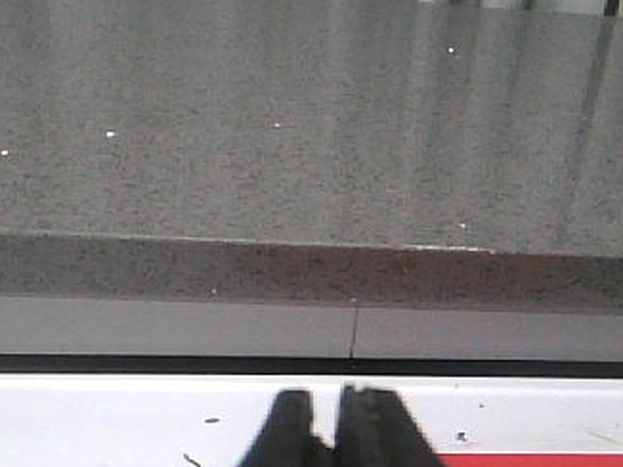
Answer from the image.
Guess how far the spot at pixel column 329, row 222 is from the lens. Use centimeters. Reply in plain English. From where the picture was taken, the spot at pixel column 329, row 222 is about 57.6cm away.
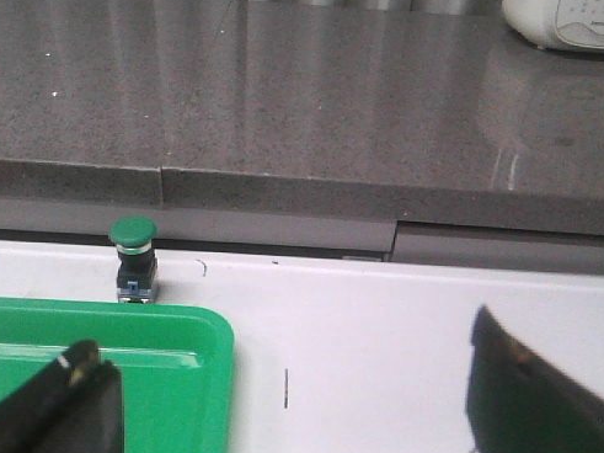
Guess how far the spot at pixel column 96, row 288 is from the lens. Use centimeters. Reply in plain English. From where the picture was taken, the spot at pixel column 96, row 288 is about 54.9cm away.
